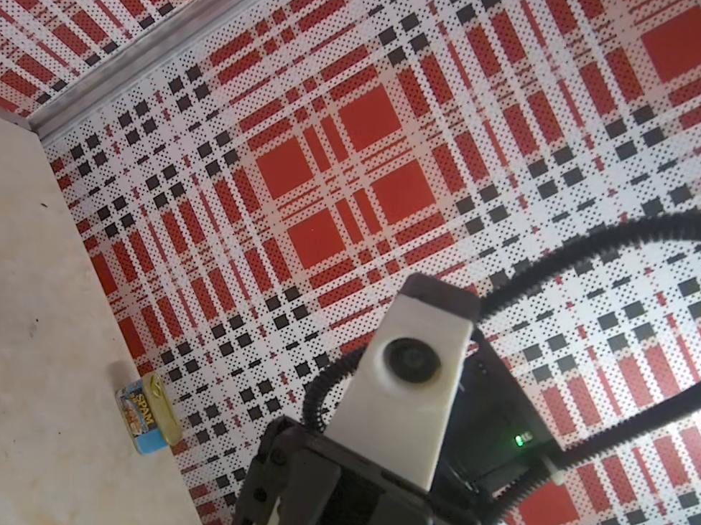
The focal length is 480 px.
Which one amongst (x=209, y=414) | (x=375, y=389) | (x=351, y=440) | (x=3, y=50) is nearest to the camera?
(x=375, y=389)

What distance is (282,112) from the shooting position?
0.772 m

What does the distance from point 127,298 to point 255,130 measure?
0.335 meters

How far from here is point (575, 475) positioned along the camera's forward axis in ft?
2.507

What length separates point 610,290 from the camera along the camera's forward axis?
767 millimetres

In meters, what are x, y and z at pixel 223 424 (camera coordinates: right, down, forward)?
(-0.211, 0.254, 0.764)

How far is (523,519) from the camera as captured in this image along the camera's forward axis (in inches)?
30.06

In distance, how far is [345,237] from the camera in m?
0.769

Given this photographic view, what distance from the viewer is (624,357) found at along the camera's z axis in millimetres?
765

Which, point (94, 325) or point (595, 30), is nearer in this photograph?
point (94, 325)

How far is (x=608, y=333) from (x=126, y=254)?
731 mm

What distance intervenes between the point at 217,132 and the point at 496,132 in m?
0.407

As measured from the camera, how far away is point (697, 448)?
76.4cm

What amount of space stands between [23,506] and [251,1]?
0.720 m

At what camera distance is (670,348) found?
2.510 ft

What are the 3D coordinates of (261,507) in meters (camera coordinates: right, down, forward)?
(-0.041, 0.108, 0.215)

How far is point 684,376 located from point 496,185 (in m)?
0.346

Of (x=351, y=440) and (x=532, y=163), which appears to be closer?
(x=351, y=440)

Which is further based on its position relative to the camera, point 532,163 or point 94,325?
point 532,163

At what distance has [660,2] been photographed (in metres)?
0.772

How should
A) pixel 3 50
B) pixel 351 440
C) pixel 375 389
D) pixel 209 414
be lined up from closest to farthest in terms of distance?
pixel 375 389 < pixel 351 440 < pixel 3 50 < pixel 209 414

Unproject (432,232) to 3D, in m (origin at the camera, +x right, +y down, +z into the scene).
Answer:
(0.111, -0.037, 0.769)

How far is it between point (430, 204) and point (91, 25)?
0.546 metres
